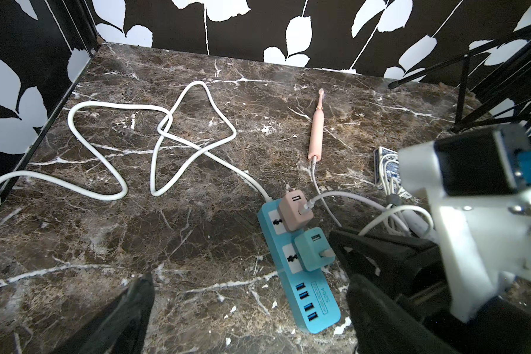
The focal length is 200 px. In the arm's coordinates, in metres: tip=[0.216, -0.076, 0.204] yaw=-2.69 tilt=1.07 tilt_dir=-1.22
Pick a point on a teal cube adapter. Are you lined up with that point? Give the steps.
Teal cube adapter: pixel (312, 248)
Spot straight below the gripper: (221, 302)
Offset right in the picture ~ 0.098 m
Offset up in the picture ~ 0.047 m
Picture right, in the arm's axes = (cos(yaw), sin(yaw)) = (cos(-2.69), sin(-2.69)) = (-0.900, -0.436)
Picture up, in the arm's axes = (-sin(yaw), cos(yaw)) = (0.436, -0.900)
Move = offset right * picture right + offset up * picture up = 0.098 * (-0.900, -0.436) + 0.047 * (0.436, -0.900) = (-0.068, -0.085) m
Target = tip + move = (0.216, -0.076) + (-0.068, -0.085) = (0.148, -0.161) m
Length of the move = sqrt((-0.068)**2 + (-0.085)**2) = 0.109 m
Lined up (within 0.02 m)? 0.109 >= 0.02, so no
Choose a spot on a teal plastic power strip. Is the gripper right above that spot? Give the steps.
Teal plastic power strip: pixel (305, 293)
Spot straight below the gripper: (221, 302)
Offset right in the picture ~ 0.102 m
Offset up in the picture ~ 0.007 m
Picture right, in the arm's axes = (cos(yaw), sin(yaw)) = (cos(-2.69), sin(-2.69)) = (-0.900, -0.436)
Picture up, in the arm's axes = (-sin(yaw), cos(yaw)) = (0.436, -0.900)
Move = offset right * picture right + offset up * picture up = 0.102 * (-0.900, -0.436) + 0.007 * (0.436, -0.900) = (-0.089, -0.051) m
Target = tip + move = (0.216, -0.076) + (-0.089, -0.051) = (0.127, -0.127) m
Length of the move = sqrt((-0.089)**2 + (-0.051)**2) = 0.103 m
Lined up (within 0.02 m)? 0.103 >= 0.02, so no
